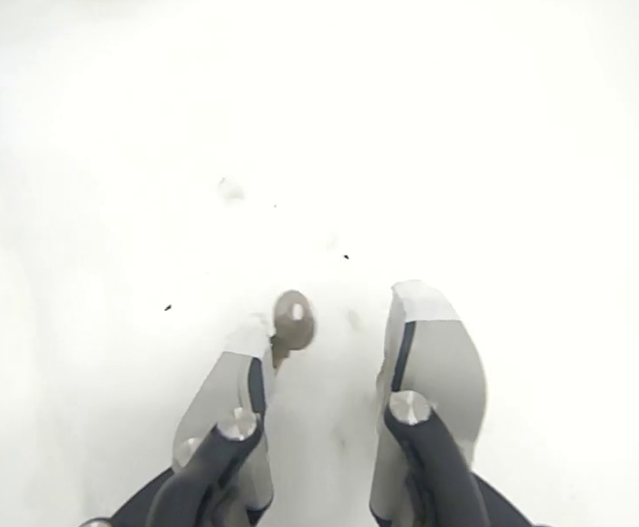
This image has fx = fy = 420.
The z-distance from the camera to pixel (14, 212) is 18.4 cm.
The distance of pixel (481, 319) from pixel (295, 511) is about 11.2 cm.
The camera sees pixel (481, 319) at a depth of 18.1 cm.
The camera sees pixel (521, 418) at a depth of 16.6 cm.
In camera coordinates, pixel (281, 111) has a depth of 21.5 cm.
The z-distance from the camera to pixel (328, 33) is 23.6 cm.
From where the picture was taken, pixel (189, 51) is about 22.6 cm away.
